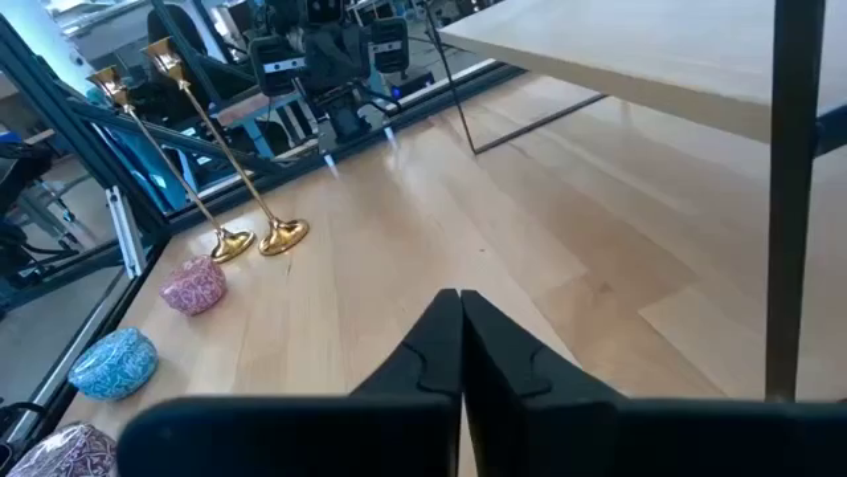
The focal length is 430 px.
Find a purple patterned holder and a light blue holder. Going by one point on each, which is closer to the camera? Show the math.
Purple patterned holder: at (192, 290), depth ≈ 44.2 cm
Light blue holder: at (113, 369), depth ≈ 36.6 cm
Comparison: 36.6 < 44.2
Closer: light blue holder
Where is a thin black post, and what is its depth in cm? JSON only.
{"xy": [798, 21], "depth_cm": 10.0}
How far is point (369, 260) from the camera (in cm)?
42.1
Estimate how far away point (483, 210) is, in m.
0.42
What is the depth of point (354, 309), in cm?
36.7
